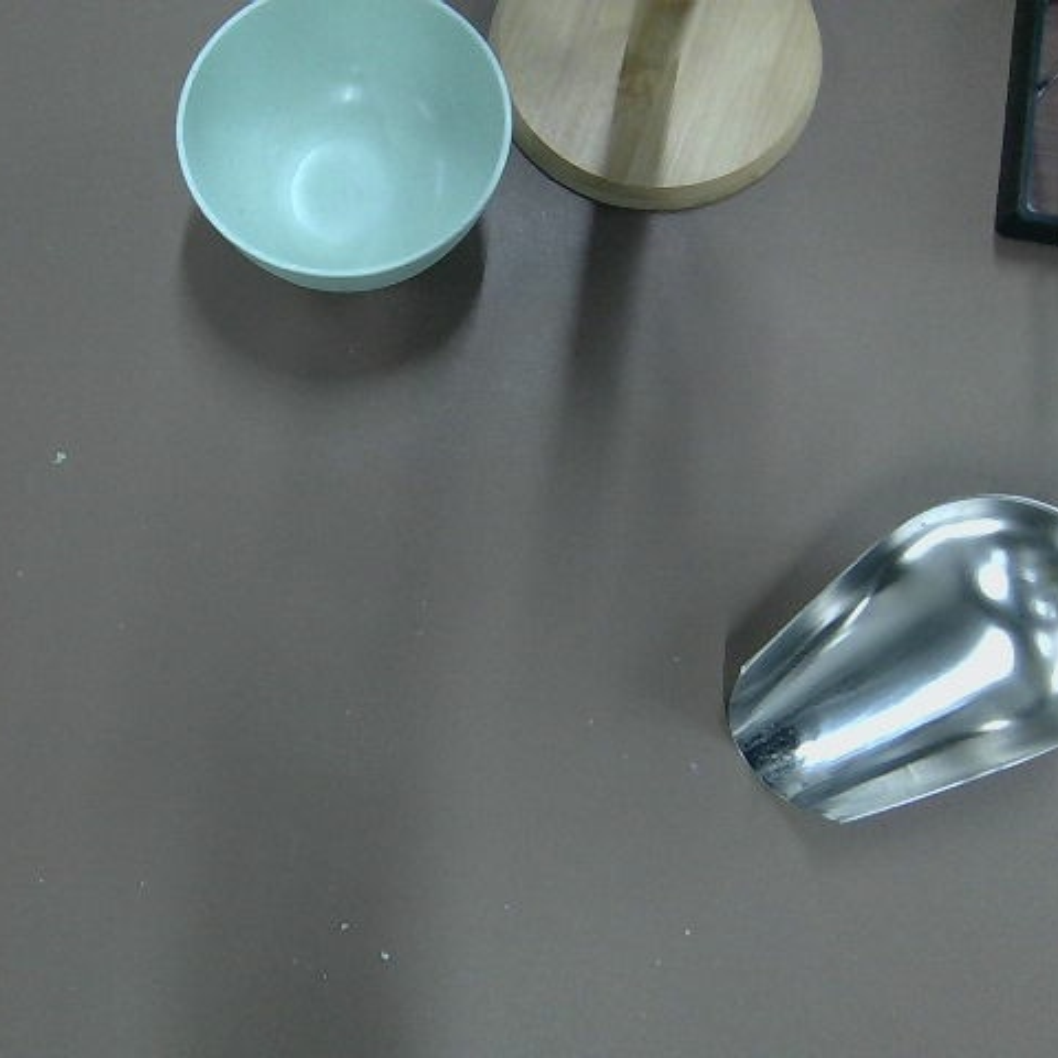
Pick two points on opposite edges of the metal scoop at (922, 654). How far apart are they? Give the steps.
True size ≈ 9.4 cm
Edge pixels: (878, 542), (973, 780)
Size in the image = √((973 - 878)² + (780 - 542)²) = 256 px
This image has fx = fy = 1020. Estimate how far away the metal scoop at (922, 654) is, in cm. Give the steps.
Depth = focal length · true size / size in the image = 1020 · 9.4 / 256 = 37.5 cm
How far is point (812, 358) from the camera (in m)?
0.442
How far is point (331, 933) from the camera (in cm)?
40.2
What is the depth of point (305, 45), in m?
0.438
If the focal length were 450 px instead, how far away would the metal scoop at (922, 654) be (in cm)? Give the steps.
Depth = focal length · true size / size in the image = 450 · 9.4 / 256 = 16.5 cm
